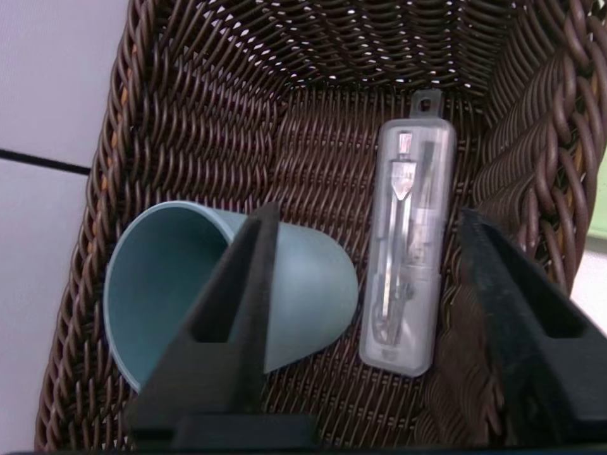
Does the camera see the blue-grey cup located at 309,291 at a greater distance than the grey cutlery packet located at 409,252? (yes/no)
no
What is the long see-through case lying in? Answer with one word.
Basket
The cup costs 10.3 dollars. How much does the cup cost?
The cup costs 10.3 dollars.
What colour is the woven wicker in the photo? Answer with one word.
Brown
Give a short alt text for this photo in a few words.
Cup and clear case in woven basket
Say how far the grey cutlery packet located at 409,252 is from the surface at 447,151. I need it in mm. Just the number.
56
